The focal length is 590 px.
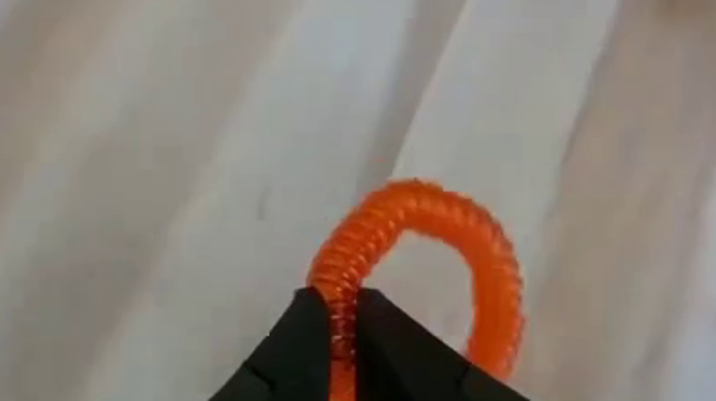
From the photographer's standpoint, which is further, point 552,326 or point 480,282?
point 552,326

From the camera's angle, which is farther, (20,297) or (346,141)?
(346,141)

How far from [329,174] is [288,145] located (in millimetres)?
14

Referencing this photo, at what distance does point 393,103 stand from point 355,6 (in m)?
0.04

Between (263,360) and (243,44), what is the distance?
12.1cm

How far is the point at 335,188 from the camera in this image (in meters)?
0.16

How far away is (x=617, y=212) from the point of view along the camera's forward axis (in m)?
0.17

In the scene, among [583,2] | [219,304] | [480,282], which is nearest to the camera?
[480,282]

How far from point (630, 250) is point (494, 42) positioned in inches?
2.87

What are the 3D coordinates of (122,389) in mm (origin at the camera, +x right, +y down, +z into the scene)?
(-57, 46, 136)

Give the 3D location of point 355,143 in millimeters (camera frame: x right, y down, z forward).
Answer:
(-1, -16, 168)

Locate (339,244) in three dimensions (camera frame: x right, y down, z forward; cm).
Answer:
(-0.4, 0.8, 11.0)

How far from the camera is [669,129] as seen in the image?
7.38 inches

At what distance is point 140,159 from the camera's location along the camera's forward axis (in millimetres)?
156

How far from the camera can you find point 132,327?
0.14 meters

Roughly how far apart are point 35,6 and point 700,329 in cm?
20.8

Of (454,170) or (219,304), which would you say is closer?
(219,304)

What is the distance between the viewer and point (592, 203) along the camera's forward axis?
17.4 cm

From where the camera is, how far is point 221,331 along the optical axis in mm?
145

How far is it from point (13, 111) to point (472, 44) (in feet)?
0.45

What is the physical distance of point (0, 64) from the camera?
158 mm

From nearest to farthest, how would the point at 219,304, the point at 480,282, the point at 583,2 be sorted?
the point at 480,282
the point at 219,304
the point at 583,2

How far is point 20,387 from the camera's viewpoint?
132mm
